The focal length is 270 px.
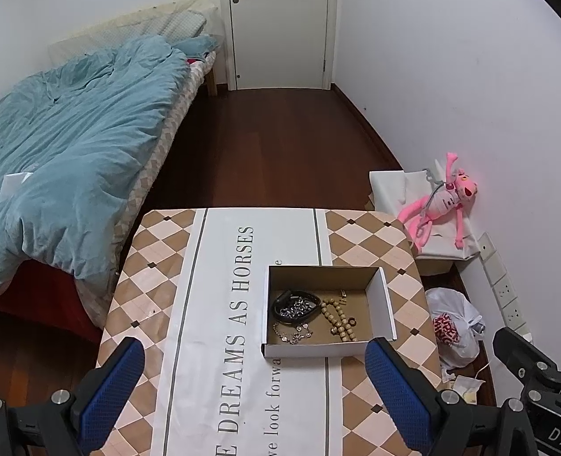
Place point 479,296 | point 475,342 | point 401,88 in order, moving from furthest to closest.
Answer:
1. point 401,88
2. point 479,296
3. point 475,342

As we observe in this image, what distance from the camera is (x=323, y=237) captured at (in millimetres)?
526

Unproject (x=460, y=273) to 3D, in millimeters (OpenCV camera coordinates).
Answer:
(725, 156, 901)

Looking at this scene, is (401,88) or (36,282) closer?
(36,282)

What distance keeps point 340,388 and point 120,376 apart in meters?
0.348

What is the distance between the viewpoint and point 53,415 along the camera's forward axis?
0.140 ft

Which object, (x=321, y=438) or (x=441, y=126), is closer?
(x=321, y=438)

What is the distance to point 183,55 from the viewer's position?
4.052ft

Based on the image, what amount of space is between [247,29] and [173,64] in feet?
3.897

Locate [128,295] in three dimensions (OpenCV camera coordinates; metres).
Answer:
(-0.267, 0.114, 0.417)

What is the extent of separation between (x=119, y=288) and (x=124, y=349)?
414 millimetres

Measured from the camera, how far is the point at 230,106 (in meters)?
1.991

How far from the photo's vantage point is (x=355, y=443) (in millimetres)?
280

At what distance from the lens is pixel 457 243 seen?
846mm

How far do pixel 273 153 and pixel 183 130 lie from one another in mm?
690

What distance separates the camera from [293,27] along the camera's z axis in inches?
72.34

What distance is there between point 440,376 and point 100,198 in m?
0.700

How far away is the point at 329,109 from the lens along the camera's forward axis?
202.1 cm

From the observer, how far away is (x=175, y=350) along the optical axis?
1.181 feet

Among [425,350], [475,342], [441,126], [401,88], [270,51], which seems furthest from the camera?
[270,51]

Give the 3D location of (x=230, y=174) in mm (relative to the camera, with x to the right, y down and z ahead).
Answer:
(-252, -283, 1381)

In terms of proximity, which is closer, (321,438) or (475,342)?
(321,438)

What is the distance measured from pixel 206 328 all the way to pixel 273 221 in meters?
0.251
